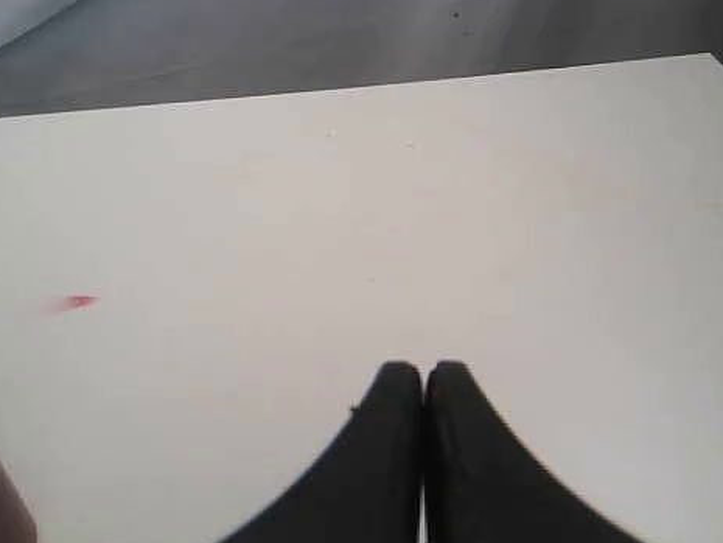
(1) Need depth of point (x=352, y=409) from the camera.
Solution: 37 centimetres
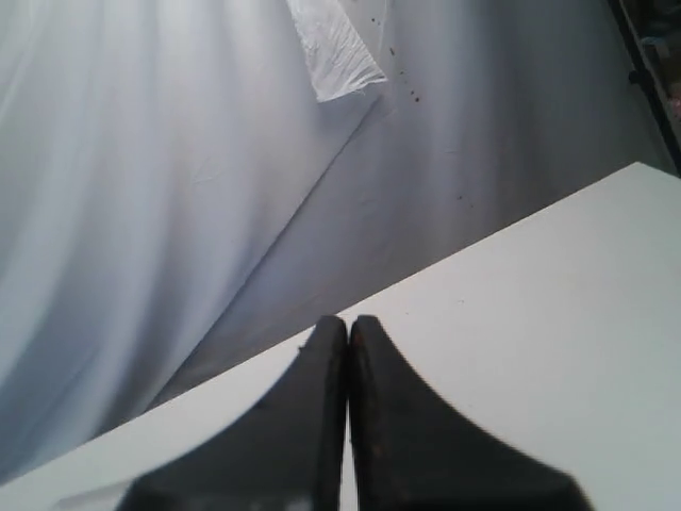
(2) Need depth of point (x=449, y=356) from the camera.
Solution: 52 centimetres
